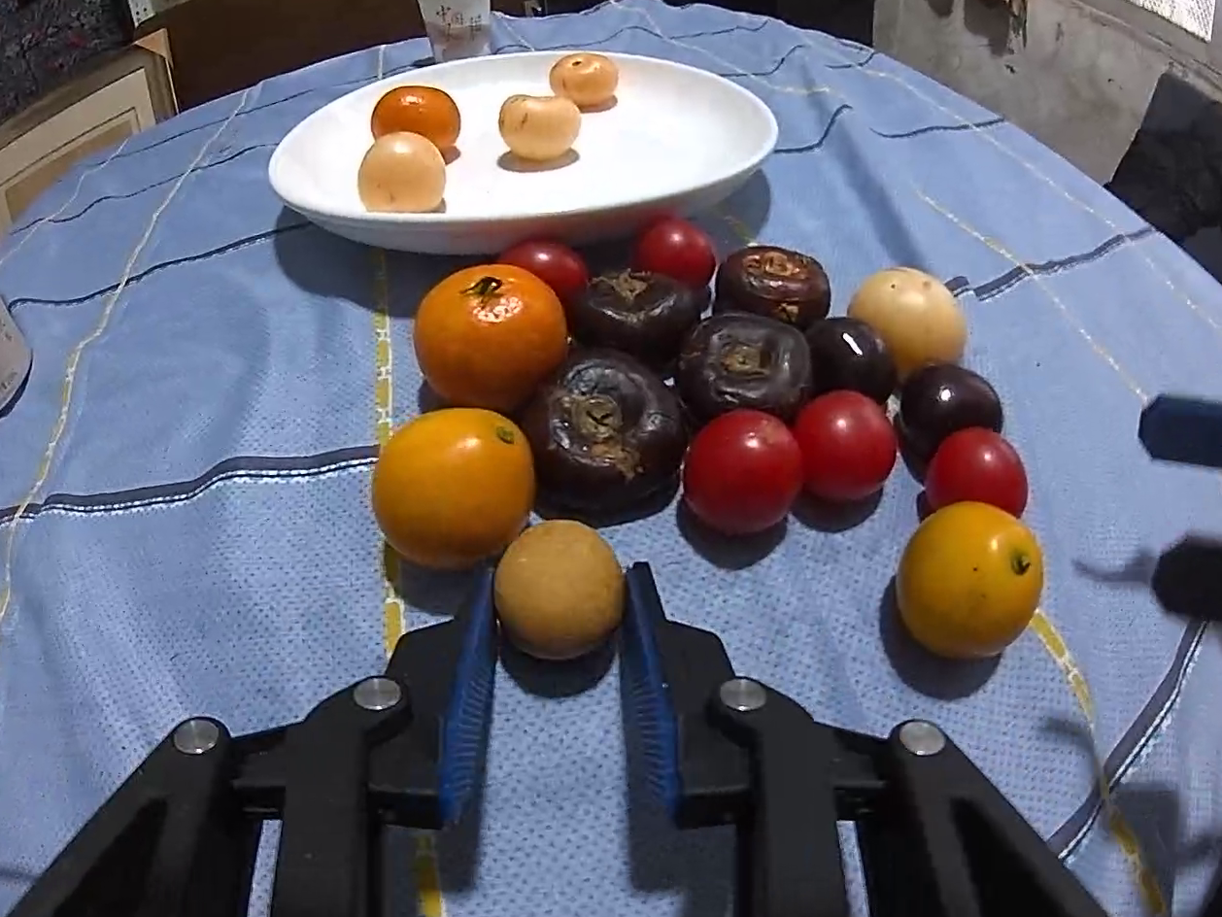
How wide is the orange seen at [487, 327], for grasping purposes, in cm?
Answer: 4.3 cm
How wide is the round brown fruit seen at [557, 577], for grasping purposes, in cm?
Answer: 2.6 cm
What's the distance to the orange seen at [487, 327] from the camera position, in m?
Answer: 0.155 m
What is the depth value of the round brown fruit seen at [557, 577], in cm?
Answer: 11.4 cm
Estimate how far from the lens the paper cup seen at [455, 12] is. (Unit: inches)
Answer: 16.9 in
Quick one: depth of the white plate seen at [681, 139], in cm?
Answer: 29.8 cm
